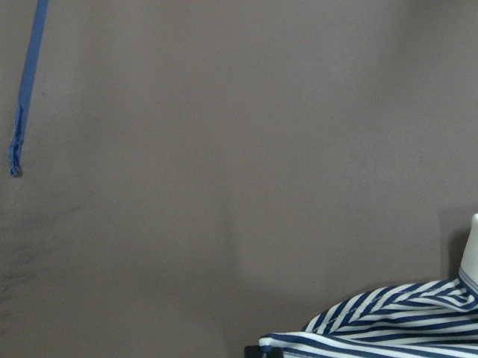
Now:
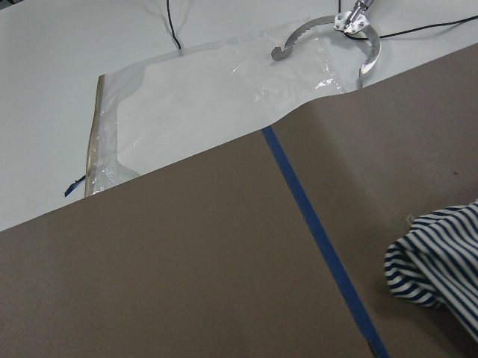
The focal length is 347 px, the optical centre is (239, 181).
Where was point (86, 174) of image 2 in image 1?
out of view
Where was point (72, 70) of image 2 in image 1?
out of view
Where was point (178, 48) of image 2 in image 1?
out of view
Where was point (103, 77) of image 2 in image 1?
out of view
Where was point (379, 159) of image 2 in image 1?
out of view
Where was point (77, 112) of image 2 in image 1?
out of view
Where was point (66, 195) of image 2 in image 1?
out of view
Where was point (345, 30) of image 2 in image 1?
out of view
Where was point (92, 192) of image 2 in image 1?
out of view
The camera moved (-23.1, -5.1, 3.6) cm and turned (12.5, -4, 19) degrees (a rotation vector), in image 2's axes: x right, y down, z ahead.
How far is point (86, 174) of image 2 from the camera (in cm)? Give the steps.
Match in image 1: out of view, so can't triangulate
Estimated depth ≈ 49.1 cm
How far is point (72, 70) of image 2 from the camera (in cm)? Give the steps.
Match in image 1: out of view, so can't triangulate
Estimated depth ≈ 62.6 cm
